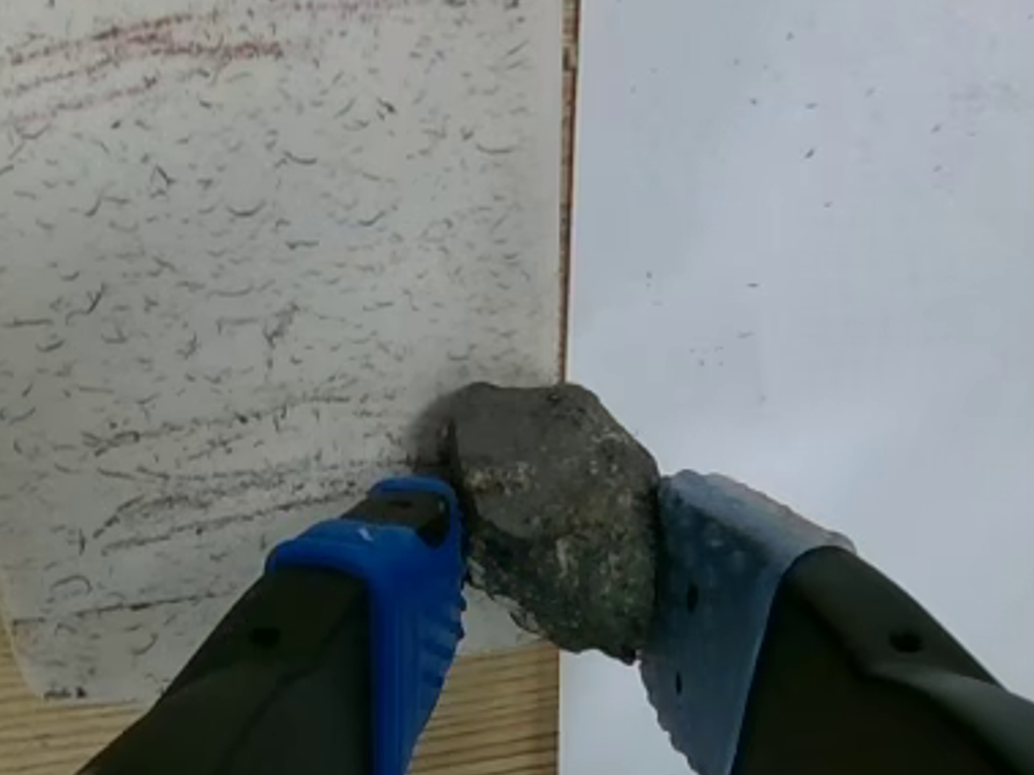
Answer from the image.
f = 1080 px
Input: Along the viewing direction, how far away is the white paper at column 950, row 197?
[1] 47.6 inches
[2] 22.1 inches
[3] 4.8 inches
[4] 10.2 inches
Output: 3
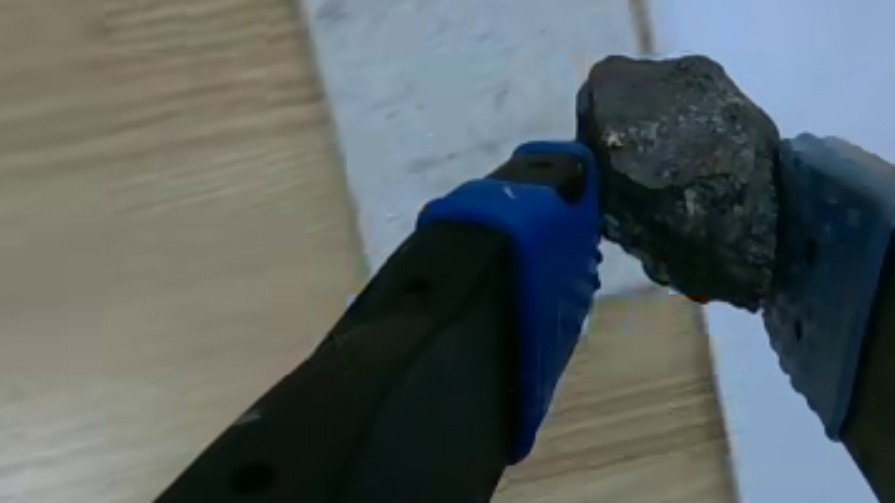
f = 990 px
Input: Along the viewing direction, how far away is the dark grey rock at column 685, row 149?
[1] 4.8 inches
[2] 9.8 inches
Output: 1
